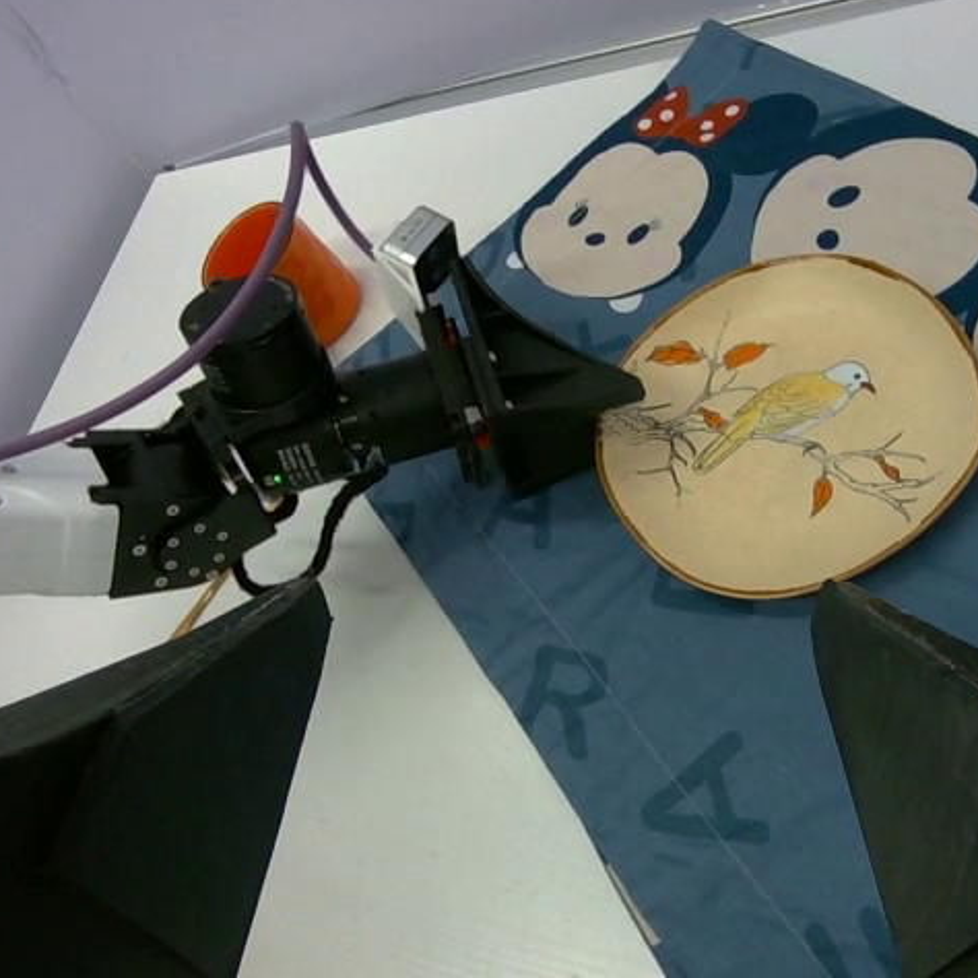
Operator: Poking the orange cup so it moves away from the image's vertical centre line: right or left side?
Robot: right
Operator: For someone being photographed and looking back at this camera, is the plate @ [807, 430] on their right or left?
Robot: left
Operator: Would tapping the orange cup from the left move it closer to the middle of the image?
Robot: yes
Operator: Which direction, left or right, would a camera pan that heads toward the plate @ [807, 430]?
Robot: right
